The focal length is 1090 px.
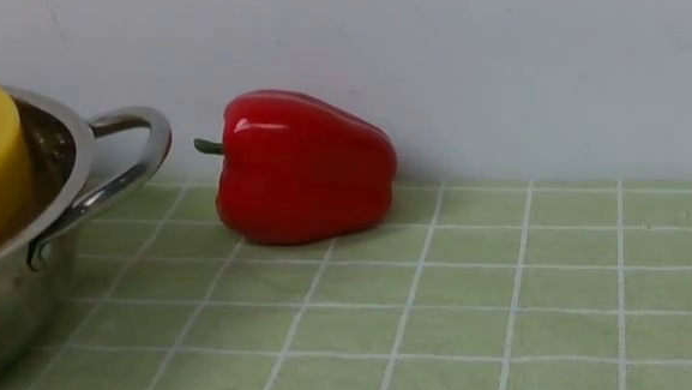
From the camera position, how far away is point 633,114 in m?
0.536

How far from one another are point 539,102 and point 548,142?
23 mm

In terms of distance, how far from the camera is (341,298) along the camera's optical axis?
480 mm

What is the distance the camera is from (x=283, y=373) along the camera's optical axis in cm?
43.3

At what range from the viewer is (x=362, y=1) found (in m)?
0.535

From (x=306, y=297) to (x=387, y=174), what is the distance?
85mm

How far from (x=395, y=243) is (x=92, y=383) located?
6.16 inches

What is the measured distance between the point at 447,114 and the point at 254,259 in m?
0.124

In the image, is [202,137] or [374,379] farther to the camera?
[202,137]

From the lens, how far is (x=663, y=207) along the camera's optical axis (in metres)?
0.527

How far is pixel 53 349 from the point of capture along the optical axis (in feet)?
1.537

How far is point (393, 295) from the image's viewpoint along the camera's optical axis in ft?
1.566

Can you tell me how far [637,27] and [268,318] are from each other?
0.220 meters

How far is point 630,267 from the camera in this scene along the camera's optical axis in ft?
1.568

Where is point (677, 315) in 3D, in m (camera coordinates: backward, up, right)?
(-0.437, -0.049, 0.137)

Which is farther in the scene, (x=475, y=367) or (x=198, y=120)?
(x=198, y=120)

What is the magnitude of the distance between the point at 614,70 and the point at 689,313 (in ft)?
0.467

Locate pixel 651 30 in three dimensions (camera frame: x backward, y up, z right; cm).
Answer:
(-51.3, 7.8, 14.4)

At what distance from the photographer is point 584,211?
531 millimetres

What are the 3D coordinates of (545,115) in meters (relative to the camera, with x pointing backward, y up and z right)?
(-0.547, 0.040, 0.100)
